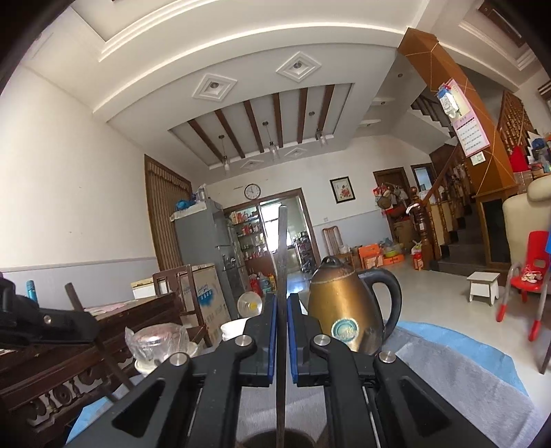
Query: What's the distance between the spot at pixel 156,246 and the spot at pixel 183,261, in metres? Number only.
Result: 0.573
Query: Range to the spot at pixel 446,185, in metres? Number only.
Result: 2.310
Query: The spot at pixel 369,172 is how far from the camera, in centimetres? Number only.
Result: 432.0
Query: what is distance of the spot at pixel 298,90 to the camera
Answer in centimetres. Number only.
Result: 222.6
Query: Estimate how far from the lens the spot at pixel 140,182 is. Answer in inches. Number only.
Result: 85.1
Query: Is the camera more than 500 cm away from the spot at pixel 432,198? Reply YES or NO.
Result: NO
